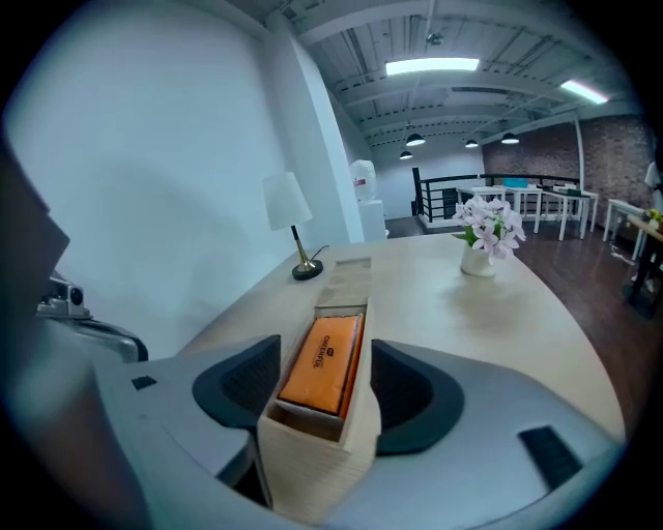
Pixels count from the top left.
Q1. Order the tissue pack at pixel (328, 358) and the spot at (401, 346) by distance to the camera: which is closest?
A1. The spot at (401, 346).

Q2. Which object lies further away from the lens, the spot at (382, 400) or the spot at (349, 125)?
A2. The spot at (349, 125).

Q3. Estimate how far from the lens the spot at (402, 205) is. Measure in m. Roughly is fine.
A3. 4.80 m.

Q4. Find the distance between the tissue pack at pixel (328, 358) and the spot at (401, 346). Measure in m. Roughly is fine.
A4. 0.14 m.

Q5. Depth-wise, which is further back, the spot at (268, 128) or the spot at (339, 144)?
A5. The spot at (339, 144).

Q6. What's the distance to the spot at (376, 155) from the camera position (m)? Roughly is fine.
A6. 4.59 m.

